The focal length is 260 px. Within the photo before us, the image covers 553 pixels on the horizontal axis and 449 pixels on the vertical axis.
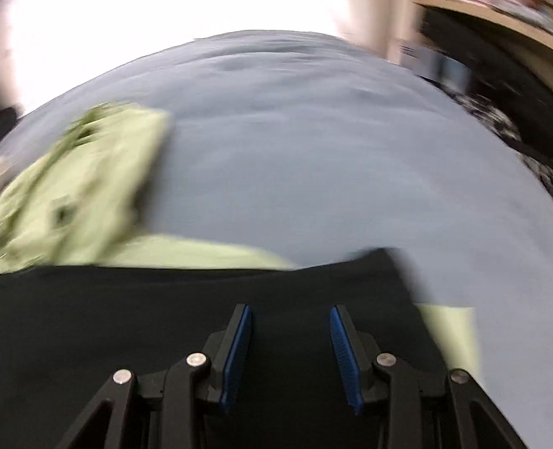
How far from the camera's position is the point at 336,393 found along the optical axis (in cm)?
9.1

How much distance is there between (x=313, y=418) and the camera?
0.08 meters

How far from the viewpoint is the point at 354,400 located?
0.209 feet

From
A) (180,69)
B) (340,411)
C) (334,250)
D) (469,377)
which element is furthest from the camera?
(180,69)

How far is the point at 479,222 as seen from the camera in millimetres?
154

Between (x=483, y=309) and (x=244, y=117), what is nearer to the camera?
(x=483, y=309)

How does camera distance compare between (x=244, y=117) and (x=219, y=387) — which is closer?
(x=219, y=387)

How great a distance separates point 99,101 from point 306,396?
0.59 meters

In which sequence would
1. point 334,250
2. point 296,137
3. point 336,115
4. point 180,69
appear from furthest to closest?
1. point 180,69
2. point 336,115
3. point 296,137
4. point 334,250

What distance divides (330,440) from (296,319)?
0.06 metres

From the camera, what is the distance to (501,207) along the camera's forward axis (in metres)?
0.16

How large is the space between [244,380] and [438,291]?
116 millimetres

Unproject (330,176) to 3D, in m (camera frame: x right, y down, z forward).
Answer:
(0.041, -0.037, 0.192)

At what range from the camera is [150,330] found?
0.11 m

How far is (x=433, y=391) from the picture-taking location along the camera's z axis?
5.7cm

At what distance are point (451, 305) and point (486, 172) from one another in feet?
0.57

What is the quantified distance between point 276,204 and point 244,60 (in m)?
0.42

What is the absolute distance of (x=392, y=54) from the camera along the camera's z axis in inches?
31.35

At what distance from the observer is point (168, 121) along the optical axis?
27.9 cm

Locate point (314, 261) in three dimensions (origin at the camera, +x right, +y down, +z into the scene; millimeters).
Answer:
(21, 21, 143)

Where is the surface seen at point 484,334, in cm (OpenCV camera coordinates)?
(12.1, 6.1, 10.1)

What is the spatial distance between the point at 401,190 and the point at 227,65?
422mm

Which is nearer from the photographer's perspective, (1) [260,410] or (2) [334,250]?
(1) [260,410]
